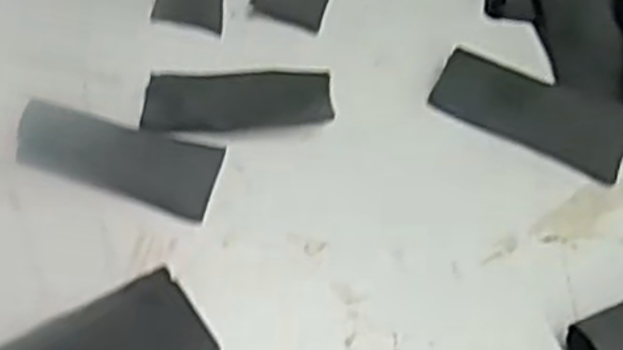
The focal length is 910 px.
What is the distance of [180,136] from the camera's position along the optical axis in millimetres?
483

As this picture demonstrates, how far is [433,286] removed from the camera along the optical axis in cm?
45.4

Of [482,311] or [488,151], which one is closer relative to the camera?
[482,311]

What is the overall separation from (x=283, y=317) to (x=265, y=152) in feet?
0.316

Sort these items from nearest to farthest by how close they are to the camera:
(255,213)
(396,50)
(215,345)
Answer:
1. (215,345)
2. (255,213)
3. (396,50)

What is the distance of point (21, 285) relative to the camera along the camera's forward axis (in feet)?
1.404

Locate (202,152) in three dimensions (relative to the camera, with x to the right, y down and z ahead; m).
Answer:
(-0.058, -0.012, 0.479)

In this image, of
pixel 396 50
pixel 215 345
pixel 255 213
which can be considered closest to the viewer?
pixel 215 345

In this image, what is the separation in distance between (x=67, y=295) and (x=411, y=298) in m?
0.166

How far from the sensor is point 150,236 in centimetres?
45.1

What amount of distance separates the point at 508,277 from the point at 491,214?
0.035 m

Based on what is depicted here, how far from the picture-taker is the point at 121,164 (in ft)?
1.548

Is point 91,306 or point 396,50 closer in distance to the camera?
point 91,306

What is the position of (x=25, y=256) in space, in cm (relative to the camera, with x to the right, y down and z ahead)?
(-14.2, 4.0, 43.8)

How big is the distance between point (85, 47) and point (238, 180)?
12.7 centimetres

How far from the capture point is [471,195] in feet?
1.582

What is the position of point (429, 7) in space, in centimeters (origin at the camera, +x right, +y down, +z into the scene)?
(7.0, -10.1, 55.9)

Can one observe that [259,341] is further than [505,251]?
No

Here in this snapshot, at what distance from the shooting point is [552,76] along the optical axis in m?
0.536

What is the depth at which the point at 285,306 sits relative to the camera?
1.429 ft

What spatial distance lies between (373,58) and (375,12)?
0.037 m

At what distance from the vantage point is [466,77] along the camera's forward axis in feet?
1.690

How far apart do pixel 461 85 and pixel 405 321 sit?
14.5 cm
